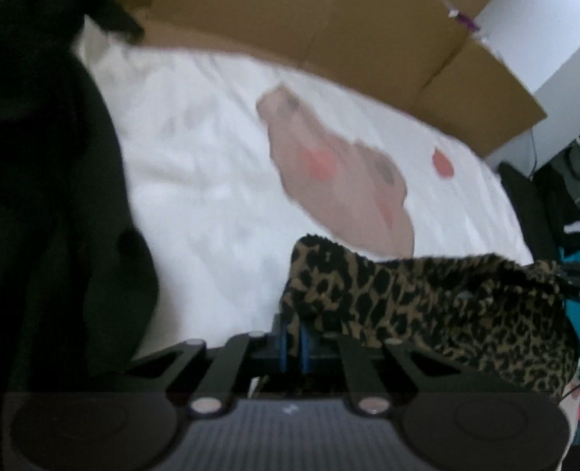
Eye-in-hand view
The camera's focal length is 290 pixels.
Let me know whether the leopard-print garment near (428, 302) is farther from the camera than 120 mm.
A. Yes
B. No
A. Yes

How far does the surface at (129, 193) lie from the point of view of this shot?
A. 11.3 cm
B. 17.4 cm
B. 17.4 cm

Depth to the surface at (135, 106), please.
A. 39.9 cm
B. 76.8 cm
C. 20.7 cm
C. 20.7 cm

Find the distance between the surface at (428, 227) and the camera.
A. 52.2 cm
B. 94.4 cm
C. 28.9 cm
C. 28.9 cm

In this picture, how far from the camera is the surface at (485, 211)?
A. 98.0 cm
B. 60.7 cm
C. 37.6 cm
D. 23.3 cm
C. 37.6 cm

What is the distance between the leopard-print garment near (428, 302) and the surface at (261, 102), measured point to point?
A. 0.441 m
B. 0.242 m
B. 0.242 m

